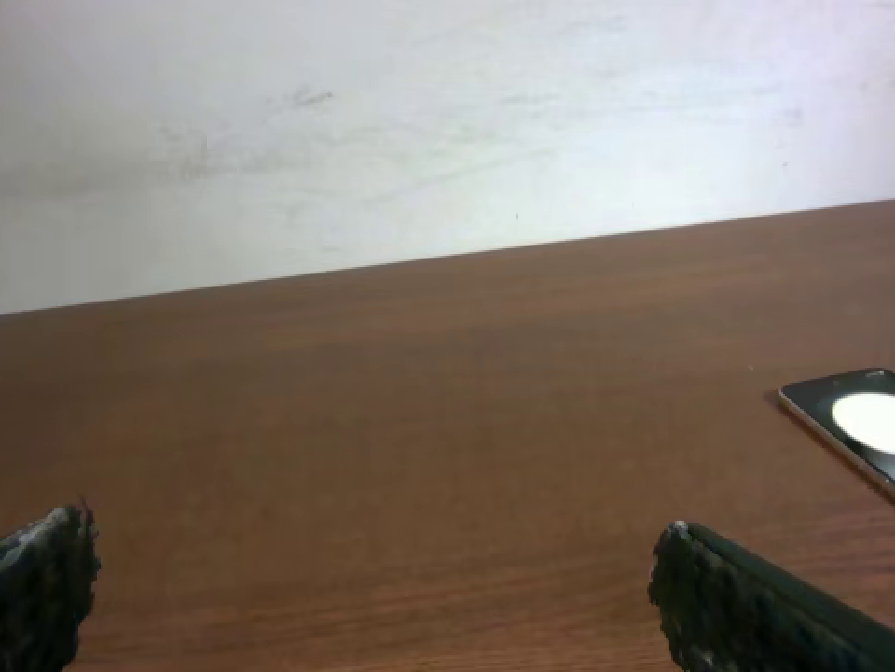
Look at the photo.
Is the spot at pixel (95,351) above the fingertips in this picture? yes
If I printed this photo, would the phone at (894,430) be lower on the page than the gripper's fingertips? no
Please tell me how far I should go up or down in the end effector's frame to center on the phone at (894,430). down: 11.8 cm
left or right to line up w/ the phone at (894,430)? right
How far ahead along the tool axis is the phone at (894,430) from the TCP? about 20.2 cm
